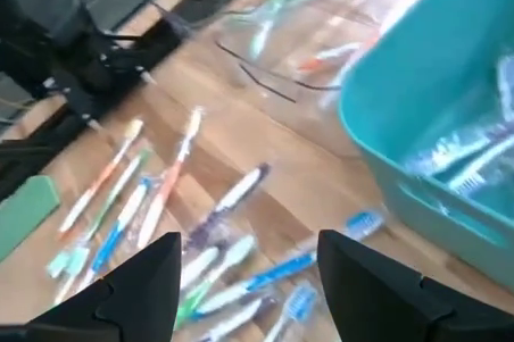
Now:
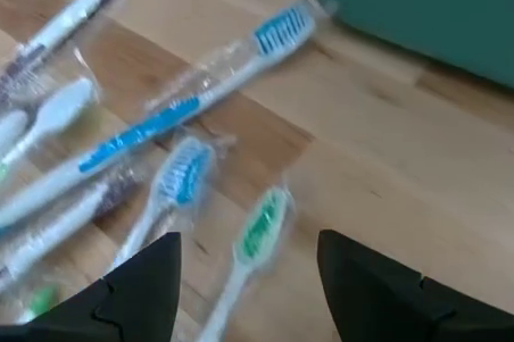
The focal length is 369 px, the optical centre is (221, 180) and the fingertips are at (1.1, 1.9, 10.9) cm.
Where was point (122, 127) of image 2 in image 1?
[270, 266]
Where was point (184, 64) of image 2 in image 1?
[309, 231]
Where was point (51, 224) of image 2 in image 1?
[231, 317]
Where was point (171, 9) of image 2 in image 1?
[300, 188]
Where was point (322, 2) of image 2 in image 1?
[389, 209]
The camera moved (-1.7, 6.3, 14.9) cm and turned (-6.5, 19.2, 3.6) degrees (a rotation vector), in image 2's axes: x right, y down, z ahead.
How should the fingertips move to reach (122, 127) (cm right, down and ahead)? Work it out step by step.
Match in image 1: (270, 266)
Lens distortion: small
With the camera's turn undone = (270, 266) rotated by (6.5, -19.2, -3.6) degrees = (149, 224)
Shift in y = 224 - 127 = 97 px
Pixels from centre = 224 - 180 = 44 px
Depth = (focal length × move down - pixels from centre × move ahead) / shift = (369 × 6.3 - 44 × 14.9) / 97 = (2324.7 - 655.6) / 97 = 1669.1 / 97 = 17.2 cm
Right of the camera = (x - centre x) × depth / focal length = (122 - 221) × 17.2 / 369 = -4.6 cm
Down from the camera = (y - centre y) × depth / focal length = (127 - 180) × 17.2 / 369 = -2.5 cm
Offset = (right, down, depth) - fingertips = (-4.6, -2.5, 17.2) - (1.1, 1.9, 10.9) = (-5.7, -4.4, 6.3) cm
Would the fingertips close on that exact spot? no
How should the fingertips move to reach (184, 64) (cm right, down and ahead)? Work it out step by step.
Match in image 1: (309, 231)
Lens distortion: small
With the camera's turn undone = (309, 231) rotated by (6.5, -19.2, -3.6) degrees = (185, 186)
Shift in y = 186 - 64 = 122 px
Pixels from centre = 186 - 180 = 6 px
Depth = (focal length × move down - pixels from centre × move ahead) / shift = (369 × 6.3 - 6 × 14.9) / 122 = (2324.7 - 89.4) / 122 = 2235.3 / 122 = 18.3 cm
Right of the camera = (x - centre x) × depth / focal length = (184 - 221) × 18.3 / 369 = -1.8 cm
Down from the camera = (y - centre y) × depth / focal length = (64 - 180) × 18.3 / 369 = -5.8 cm
Offset = (right, down, depth) - fingertips = (-1.8, -5.8, 18.3) - (1.1, 1.9, 10.9) = (-2.9, -7.7, 7.4) cm
Would the fingertips close on that exact spot? no
